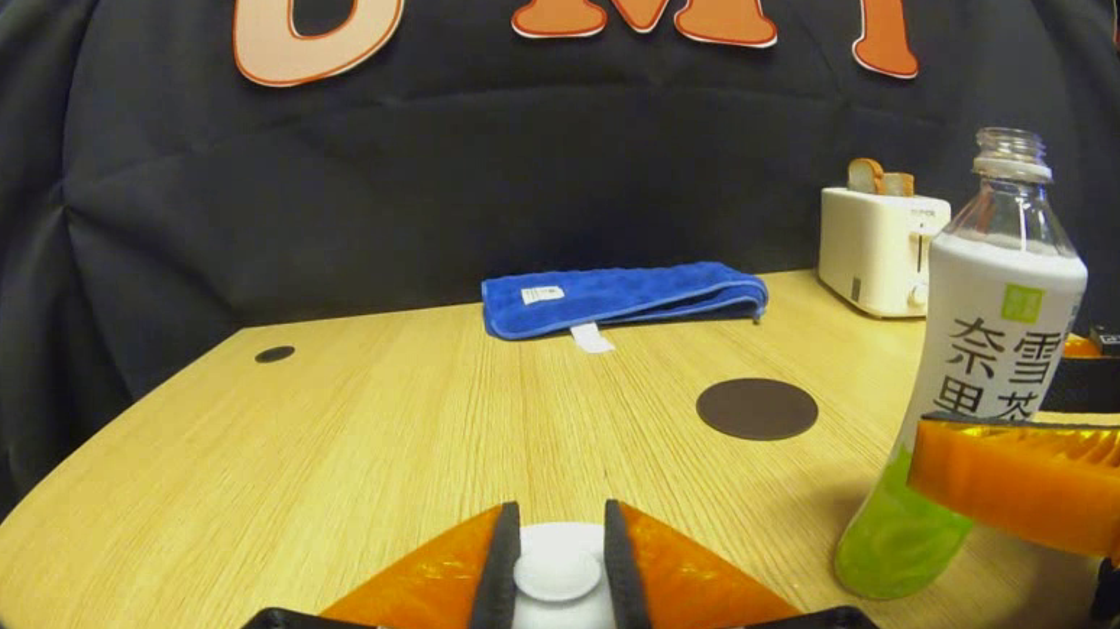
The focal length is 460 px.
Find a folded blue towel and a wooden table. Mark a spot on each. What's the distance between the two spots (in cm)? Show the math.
Folded blue towel: pixel (620, 297), depth ≈ 55.2 cm
Wooden table: pixel (324, 466), depth ≈ 29.3 cm
Offset in the image plane ≈ 29.0 cm
Depth offset = 55.2 - 29.3 = 25.9 cm
Straight-line distance = √(offset in the image plane² + depth offset²) = √(29.0² + 25.9²) = 38.9 cm
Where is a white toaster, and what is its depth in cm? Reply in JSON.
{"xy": [881, 247], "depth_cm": 42.4}
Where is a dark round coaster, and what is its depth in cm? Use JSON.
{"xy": [756, 409], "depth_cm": 32.2}
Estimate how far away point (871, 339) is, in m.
0.416
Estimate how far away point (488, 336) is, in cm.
56.3
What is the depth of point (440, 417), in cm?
36.9
